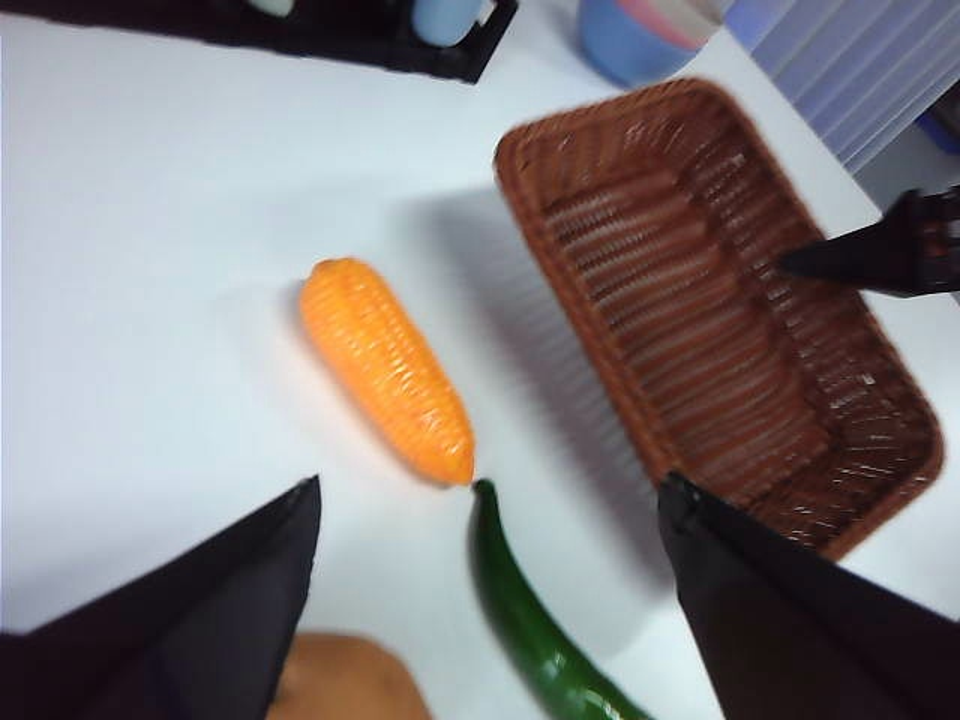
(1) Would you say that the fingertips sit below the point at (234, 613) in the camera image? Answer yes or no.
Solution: No
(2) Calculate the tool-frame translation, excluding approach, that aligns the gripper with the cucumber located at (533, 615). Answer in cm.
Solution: 1.9 to the right, 15.0 down
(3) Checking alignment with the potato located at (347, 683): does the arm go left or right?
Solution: left
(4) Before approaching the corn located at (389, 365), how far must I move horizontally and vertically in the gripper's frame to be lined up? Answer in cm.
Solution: 5.0 to the left, 4.7 down
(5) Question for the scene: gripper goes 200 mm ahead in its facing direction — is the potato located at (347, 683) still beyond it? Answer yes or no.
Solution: No
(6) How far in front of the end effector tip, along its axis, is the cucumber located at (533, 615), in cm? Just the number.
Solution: 14.0
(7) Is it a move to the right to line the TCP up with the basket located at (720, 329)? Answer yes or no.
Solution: Yes
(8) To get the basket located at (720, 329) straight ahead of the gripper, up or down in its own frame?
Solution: down
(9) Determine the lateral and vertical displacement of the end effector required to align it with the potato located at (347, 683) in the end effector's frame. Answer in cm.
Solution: 4.8 to the left, 11.0 down
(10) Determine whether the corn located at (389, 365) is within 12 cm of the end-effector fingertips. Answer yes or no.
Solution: No
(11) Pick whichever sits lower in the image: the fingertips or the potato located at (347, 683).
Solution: The potato located at (347, 683)
